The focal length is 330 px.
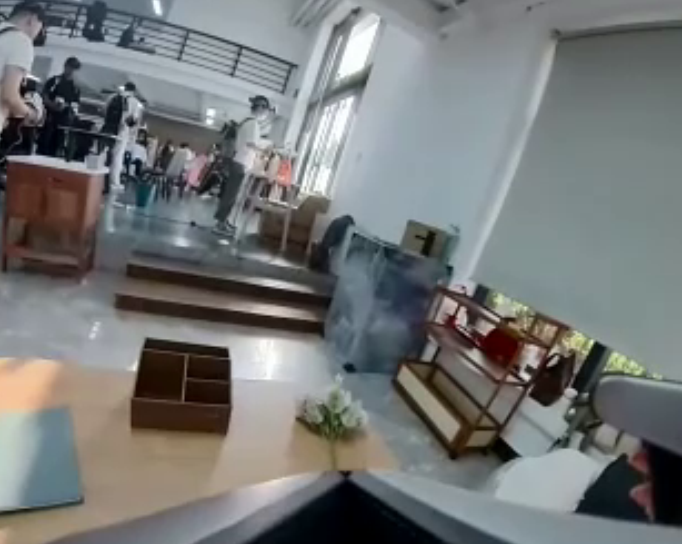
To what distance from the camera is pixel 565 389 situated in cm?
133.4

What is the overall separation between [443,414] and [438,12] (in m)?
3.07

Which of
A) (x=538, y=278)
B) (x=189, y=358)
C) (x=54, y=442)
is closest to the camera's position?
(x=54, y=442)

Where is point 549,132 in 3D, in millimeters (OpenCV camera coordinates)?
(1247, -858, 1783)

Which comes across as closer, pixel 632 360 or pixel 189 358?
pixel 189 358

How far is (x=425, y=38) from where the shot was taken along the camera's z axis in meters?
2.59

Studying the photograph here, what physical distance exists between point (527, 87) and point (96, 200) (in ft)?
9.45

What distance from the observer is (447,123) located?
235.8cm

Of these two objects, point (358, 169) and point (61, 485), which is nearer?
point (61, 485)

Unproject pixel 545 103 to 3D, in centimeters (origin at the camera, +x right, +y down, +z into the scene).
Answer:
(127.1, -107.5, 182.9)

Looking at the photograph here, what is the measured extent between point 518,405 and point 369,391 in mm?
793

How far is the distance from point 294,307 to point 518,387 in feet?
5.22

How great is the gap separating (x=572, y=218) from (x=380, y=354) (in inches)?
52.71

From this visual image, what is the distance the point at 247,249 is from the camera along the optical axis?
3.07 metres

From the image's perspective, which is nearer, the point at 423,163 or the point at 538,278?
the point at 538,278

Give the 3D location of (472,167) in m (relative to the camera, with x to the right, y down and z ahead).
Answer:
(0.850, -0.689, 2.088)

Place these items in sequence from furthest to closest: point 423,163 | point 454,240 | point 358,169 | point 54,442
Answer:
point 358,169, point 423,163, point 454,240, point 54,442

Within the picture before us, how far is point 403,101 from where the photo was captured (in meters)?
2.92

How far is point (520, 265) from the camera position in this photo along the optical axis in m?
1.83

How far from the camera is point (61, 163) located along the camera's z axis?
176.4cm

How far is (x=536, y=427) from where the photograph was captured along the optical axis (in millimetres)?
1358

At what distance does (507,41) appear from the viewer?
193.5 centimetres

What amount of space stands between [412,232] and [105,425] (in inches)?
86.34
